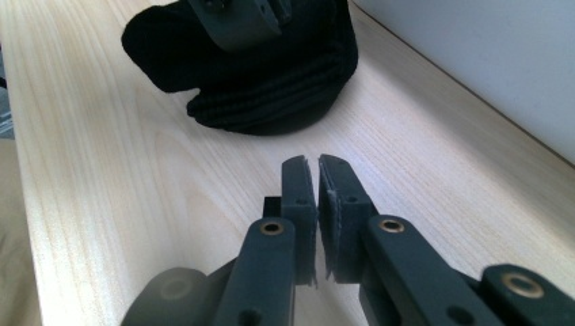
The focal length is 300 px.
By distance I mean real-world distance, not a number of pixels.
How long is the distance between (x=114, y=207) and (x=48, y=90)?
4.14 inches

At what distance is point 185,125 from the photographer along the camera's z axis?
15.8cm

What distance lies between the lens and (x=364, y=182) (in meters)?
0.131

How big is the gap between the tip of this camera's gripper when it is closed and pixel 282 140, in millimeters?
40

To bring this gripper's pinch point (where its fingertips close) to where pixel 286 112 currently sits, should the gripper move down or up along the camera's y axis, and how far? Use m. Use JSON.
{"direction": "up", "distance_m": 0.031}

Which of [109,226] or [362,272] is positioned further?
[109,226]

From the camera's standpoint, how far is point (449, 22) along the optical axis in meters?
0.134

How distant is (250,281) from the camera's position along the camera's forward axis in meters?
0.053

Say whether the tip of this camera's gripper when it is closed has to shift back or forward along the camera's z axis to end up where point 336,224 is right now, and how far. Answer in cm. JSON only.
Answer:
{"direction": "back", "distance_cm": 3.8}

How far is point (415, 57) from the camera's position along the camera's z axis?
16.5 cm

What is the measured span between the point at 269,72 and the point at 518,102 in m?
0.109

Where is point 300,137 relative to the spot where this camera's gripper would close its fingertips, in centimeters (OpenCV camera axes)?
(-0.2, -1.9, 3.4)

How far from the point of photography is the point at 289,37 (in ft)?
0.393

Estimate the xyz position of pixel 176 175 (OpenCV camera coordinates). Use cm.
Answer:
(-5.3, 0.6, 14.2)

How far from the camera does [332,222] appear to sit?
0.076 m

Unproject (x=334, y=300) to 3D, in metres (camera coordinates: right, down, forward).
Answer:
(0.017, 0.051, 0.109)

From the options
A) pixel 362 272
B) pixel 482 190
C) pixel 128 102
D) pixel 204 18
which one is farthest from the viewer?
pixel 128 102

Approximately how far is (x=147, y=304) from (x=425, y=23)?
6.45 inches

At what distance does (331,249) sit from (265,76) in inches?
3.44

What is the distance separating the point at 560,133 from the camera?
117mm

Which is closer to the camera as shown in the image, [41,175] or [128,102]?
[41,175]

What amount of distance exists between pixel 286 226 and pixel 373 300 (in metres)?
0.026

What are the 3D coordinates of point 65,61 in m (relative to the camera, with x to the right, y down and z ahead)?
(-0.148, -0.067, 0.195)

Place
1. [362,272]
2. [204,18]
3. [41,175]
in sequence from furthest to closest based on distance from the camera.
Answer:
[41,175] → [204,18] → [362,272]

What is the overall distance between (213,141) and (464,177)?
0.387ft

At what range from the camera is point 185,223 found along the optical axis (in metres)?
0.129

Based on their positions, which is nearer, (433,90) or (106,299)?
(106,299)
